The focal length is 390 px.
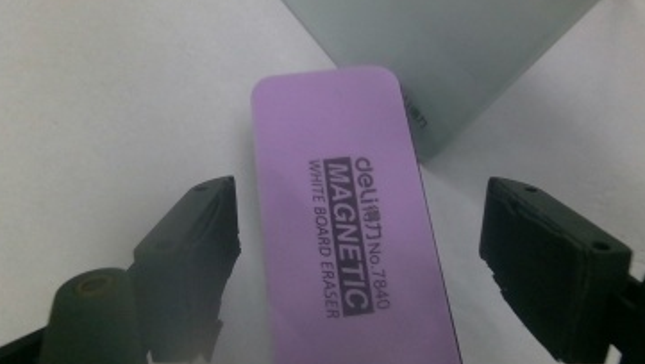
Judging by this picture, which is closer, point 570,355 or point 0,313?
point 570,355

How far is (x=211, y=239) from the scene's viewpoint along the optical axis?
0.264 feet

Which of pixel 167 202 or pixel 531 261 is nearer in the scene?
pixel 531 261

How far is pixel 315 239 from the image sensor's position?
112mm

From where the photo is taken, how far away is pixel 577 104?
6.31 inches

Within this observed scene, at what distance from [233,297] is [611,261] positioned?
0.108 metres

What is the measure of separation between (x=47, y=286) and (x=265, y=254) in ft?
0.267

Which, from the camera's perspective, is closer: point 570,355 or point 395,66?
point 570,355

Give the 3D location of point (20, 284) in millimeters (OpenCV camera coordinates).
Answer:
(-102, 35, 132)

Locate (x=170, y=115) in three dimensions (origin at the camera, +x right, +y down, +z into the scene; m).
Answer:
(-0.060, -0.027, 0.153)

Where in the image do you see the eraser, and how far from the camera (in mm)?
[349,231], 112 mm

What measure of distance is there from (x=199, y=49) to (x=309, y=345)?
126 mm

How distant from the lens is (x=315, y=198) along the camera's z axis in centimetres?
11.5

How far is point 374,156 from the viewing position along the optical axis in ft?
0.393

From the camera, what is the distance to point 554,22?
0.314 feet

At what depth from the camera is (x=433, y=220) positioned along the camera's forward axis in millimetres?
143

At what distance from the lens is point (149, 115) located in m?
0.153

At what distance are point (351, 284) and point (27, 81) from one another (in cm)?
15.3
